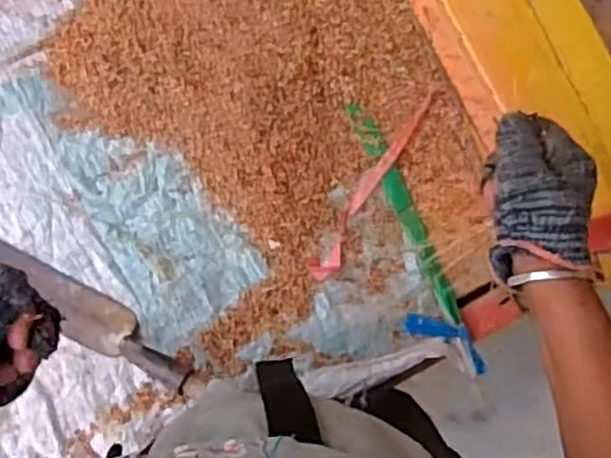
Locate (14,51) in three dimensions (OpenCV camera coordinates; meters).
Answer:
(-0.319, -0.195, 0.811)

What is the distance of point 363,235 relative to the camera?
80.5cm

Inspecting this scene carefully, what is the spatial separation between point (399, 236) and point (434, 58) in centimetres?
19.9

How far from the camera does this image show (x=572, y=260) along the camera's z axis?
0.473 metres

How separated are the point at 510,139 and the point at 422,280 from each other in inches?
13.48

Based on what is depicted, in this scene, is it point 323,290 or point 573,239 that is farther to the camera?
point 323,290

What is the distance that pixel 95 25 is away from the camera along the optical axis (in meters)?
0.810

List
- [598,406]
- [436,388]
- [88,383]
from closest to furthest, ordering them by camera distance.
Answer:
[598,406] < [88,383] < [436,388]

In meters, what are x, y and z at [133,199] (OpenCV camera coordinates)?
(-0.186, -0.032, 0.803)

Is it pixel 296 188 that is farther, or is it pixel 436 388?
pixel 436 388

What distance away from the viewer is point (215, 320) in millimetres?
787

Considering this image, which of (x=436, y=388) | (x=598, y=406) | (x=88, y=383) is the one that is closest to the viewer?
(x=598, y=406)

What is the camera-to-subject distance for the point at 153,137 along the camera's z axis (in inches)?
31.86

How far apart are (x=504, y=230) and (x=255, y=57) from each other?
0.405 meters

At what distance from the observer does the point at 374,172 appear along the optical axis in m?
0.804

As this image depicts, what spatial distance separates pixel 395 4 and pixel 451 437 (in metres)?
0.844

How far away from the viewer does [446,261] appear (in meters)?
0.806

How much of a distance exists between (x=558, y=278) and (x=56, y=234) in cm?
53.8

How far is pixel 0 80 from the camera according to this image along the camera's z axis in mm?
805

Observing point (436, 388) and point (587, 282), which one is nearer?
point (587, 282)

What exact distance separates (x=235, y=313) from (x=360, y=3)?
36.1 centimetres

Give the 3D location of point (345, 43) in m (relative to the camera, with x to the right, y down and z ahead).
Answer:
(0.043, -0.202, 0.810)

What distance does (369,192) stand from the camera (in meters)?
0.804
